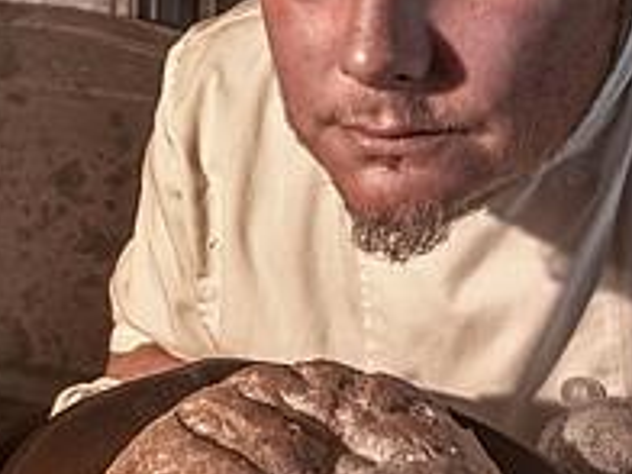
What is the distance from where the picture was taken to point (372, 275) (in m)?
1.32

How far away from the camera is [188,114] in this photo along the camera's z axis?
4.75 ft

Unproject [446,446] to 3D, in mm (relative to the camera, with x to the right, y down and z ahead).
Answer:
(89, 149, 889)

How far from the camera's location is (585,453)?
2.82 feet

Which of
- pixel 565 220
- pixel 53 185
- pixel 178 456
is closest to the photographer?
pixel 178 456

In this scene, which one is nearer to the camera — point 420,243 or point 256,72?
point 420,243

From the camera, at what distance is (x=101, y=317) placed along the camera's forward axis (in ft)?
6.55

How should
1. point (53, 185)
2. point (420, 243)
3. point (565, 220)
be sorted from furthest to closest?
point (53, 185), point (565, 220), point (420, 243)

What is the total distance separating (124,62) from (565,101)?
96 cm

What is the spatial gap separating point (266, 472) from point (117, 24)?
45.6 inches

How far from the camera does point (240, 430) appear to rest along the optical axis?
88 centimetres

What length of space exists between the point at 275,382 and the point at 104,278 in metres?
1.06

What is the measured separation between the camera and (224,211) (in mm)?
1416

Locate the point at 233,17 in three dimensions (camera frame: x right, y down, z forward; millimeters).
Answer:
(-105, -276, 1509)

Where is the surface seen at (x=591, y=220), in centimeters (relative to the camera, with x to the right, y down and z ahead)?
(27, -2, 125)

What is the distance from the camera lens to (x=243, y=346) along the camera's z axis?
56.8 inches

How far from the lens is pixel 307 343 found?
1408 millimetres

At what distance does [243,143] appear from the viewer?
54.9 inches

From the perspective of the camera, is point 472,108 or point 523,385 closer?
point 472,108

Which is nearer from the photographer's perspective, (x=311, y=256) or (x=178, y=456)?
(x=178, y=456)

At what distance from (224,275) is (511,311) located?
0.35m

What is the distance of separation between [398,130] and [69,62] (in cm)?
103

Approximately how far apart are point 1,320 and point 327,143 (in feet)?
3.88
